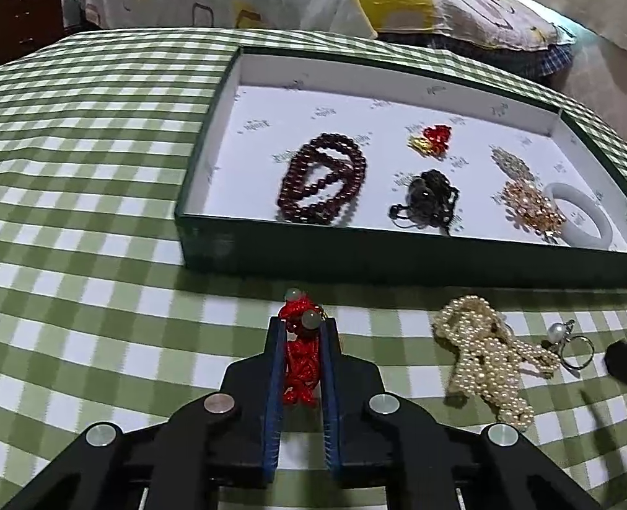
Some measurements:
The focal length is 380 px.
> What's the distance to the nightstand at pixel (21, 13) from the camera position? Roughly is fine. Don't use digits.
One hundred seventeen centimetres
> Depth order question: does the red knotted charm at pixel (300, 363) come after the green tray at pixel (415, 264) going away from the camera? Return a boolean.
False
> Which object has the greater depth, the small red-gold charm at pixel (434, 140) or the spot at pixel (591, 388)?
The small red-gold charm at pixel (434, 140)
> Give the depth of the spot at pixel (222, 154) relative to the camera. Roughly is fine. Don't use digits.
Twenty-three centimetres
